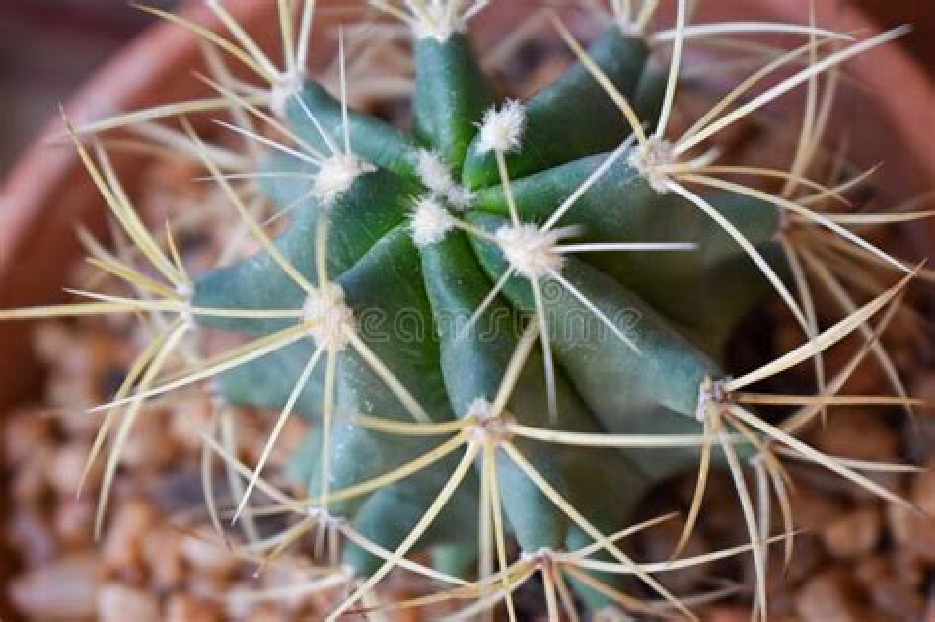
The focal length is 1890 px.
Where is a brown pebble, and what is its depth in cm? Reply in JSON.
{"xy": [859, 437], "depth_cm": 26.2}
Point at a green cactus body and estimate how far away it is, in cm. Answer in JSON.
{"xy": [466, 273], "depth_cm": 21.2}
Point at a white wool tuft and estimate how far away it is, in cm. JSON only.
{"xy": [531, 249], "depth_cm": 20.2}
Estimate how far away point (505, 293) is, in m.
0.212
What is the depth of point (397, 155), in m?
0.223
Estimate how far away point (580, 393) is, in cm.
22.5
